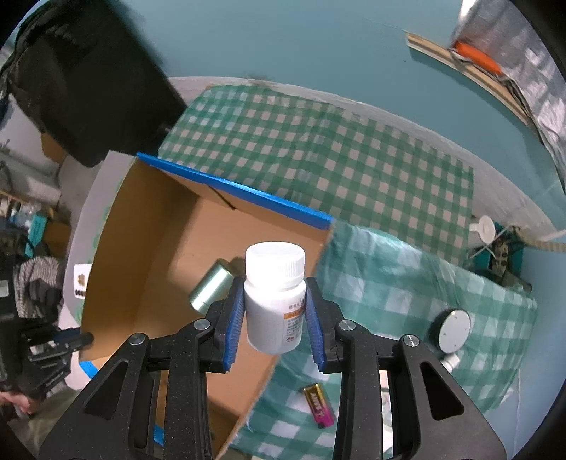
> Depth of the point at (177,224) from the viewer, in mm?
The depth is 299 mm.
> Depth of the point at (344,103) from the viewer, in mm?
The depth is 633 mm.
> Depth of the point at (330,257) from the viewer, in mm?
The depth is 255 mm.
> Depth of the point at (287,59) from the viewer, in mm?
The depth is 551 mm.
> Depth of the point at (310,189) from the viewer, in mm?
The depth is 616 mm.
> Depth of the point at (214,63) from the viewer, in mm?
The depth is 664 mm.
